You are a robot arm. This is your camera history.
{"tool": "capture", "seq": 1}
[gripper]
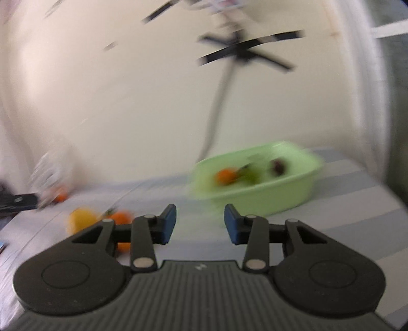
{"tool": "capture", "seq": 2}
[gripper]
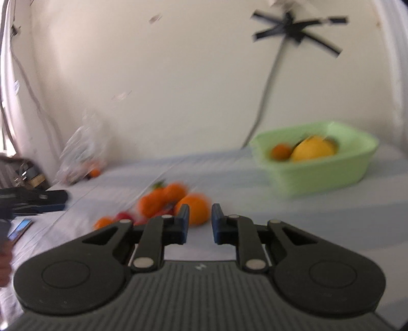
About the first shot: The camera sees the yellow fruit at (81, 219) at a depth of 26 centimetres.
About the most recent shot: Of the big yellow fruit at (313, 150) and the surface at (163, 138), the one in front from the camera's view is the big yellow fruit at (313, 150).
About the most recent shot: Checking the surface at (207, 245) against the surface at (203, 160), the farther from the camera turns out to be the surface at (203, 160).
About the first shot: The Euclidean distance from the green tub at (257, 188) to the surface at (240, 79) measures 27 centimetres.
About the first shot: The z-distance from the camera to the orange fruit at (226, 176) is 33 centimetres.
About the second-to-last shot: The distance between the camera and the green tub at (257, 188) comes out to 20 centimetres.
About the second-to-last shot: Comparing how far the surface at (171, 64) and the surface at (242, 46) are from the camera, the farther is the surface at (171, 64).
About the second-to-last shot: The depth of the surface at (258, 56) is 34 centimetres.
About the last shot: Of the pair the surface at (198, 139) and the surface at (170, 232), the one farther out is the surface at (198, 139).
